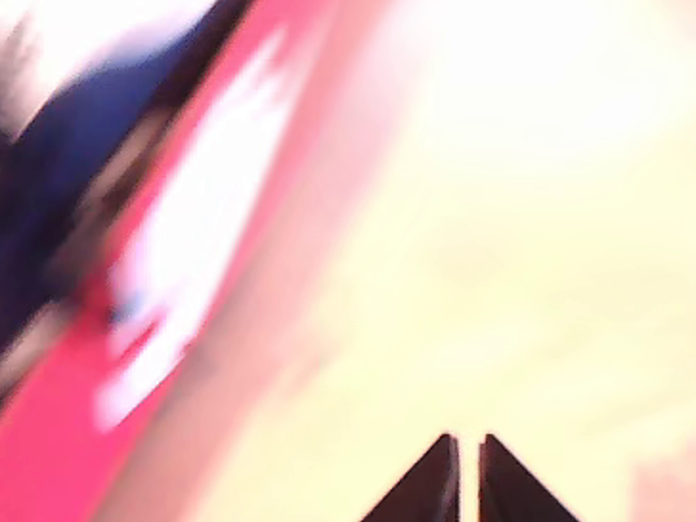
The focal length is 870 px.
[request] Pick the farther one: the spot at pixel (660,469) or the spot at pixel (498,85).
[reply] The spot at pixel (498,85)
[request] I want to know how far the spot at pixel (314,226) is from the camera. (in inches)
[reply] About 12.2 in
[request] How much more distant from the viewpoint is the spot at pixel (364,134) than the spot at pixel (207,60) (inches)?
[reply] About 3.5 in
